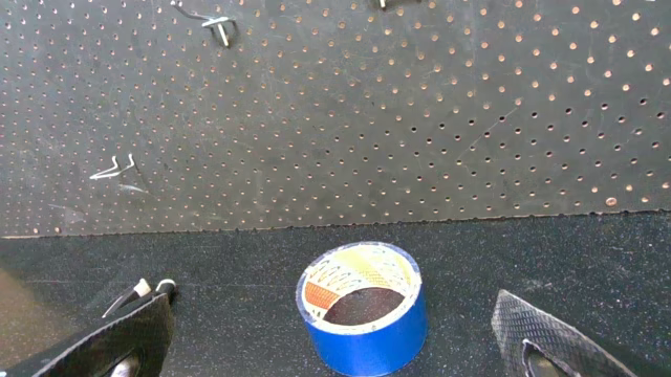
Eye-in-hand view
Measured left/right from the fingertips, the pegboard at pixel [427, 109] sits 8 centimeters to the right.
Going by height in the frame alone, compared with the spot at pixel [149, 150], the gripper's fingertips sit lower.
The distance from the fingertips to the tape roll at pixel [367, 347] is 14 centimeters.
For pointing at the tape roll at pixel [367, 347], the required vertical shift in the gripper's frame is down.
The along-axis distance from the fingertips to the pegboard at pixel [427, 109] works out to 24 centimeters.
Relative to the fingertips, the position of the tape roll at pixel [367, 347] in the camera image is lower.
